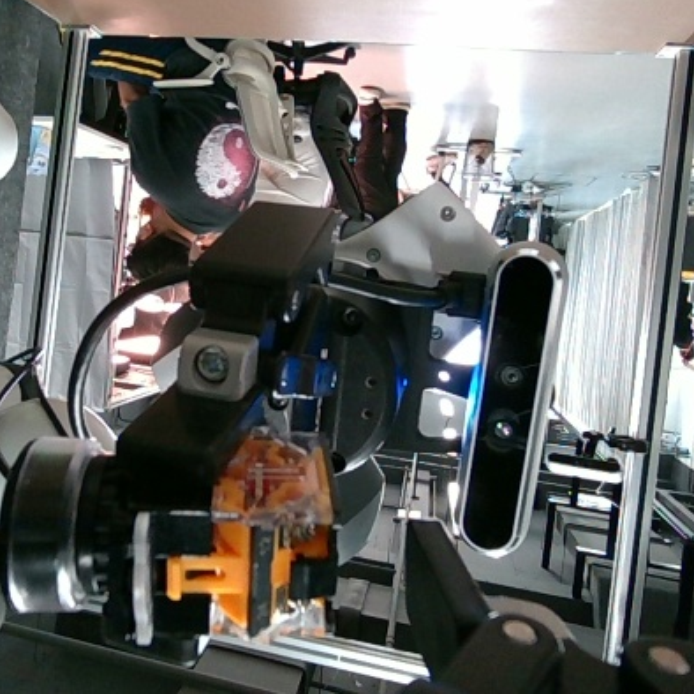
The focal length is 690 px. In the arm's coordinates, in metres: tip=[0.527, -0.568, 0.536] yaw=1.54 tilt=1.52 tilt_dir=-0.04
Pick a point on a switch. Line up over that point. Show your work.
Switch: pixel (254, 555)
Where the gripper would land: (217, 427)
Offset right in the picture ≈ 0.011 m
Offset up in the picture ≈ 0.022 m, after correcting for the viewing angle (in raw pixels, the point is below the landing spot)
Picture right, in the arm's axes = (cos(yaw), sin(yaw)) = (cos(1.54), sin(1.54)) = (0.031, 1.000)
Picture up, in the arm's axes = (-sin(yaw), cos(yaw)) = (-1.000, 0.031)
Move = offset right · picture right + offset up · picture up = 0.011 · (0.031, 1.000) + 0.022 · (-1.000, 0.031) = (-0.022, 0.012) m
New position = tip + move = (0.527, -0.568) + (-0.022, 0.012) = (0.505, -0.556) m
Distance to move = √((-0.022)² + 0.012²) = 0.025 m
Already lined up (within 0.02 m)? 0.025 ≥ 0.02, so no
